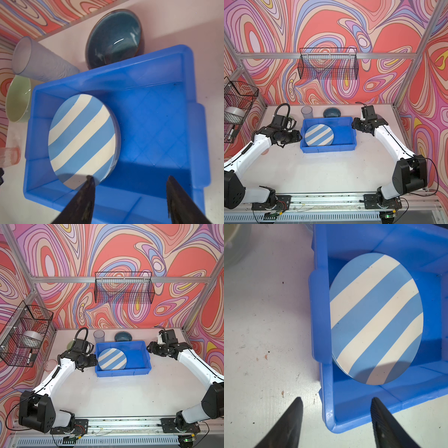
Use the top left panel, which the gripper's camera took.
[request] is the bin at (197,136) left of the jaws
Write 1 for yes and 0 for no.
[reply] 0
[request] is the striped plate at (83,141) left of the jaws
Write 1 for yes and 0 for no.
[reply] 1
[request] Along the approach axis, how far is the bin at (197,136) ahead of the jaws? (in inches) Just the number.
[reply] 2.3
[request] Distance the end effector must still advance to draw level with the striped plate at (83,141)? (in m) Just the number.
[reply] 0.169
